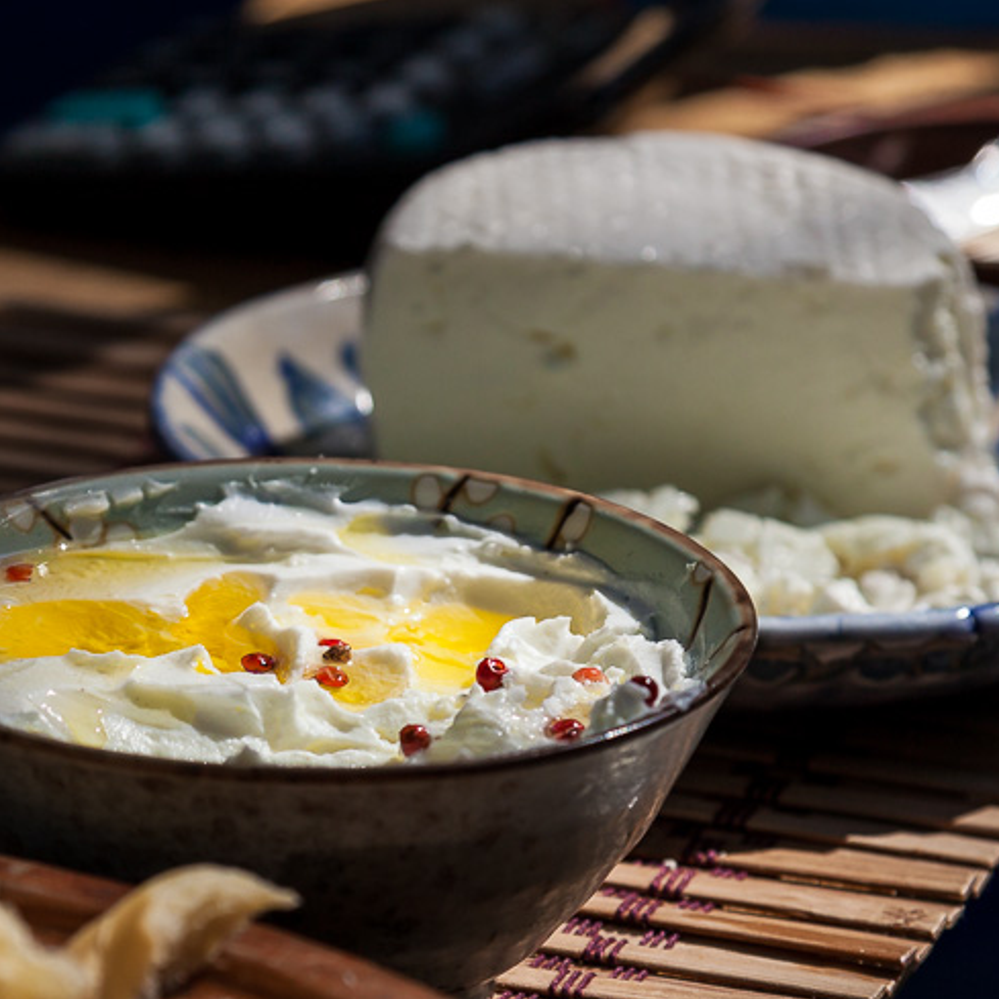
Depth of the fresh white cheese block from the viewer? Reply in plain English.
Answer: I'd estimate 0.669 m.
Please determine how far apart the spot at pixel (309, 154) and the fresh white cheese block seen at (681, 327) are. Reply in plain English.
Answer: About 0.255 m.
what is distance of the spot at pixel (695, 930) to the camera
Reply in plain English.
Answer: Its depth is about 0.551 m.
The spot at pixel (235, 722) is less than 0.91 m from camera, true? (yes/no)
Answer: yes
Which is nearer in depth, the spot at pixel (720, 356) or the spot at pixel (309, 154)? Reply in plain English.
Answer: The spot at pixel (720, 356), it seems.
